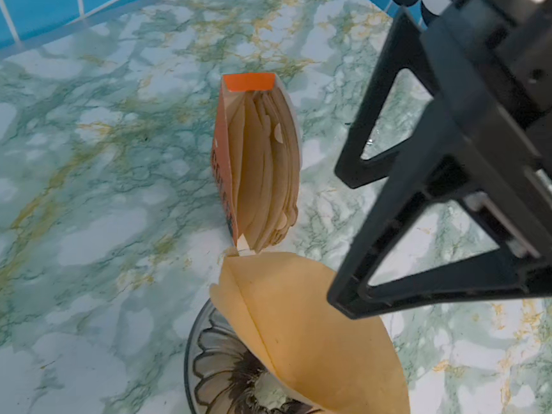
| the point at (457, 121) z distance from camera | 0.101 m |
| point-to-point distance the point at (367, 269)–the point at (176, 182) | 0.369 m |
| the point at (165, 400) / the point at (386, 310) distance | 0.276 m |
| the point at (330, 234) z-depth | 0.471 m |
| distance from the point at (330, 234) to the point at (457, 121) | 0.374 m |
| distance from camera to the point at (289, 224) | 0.432 m |
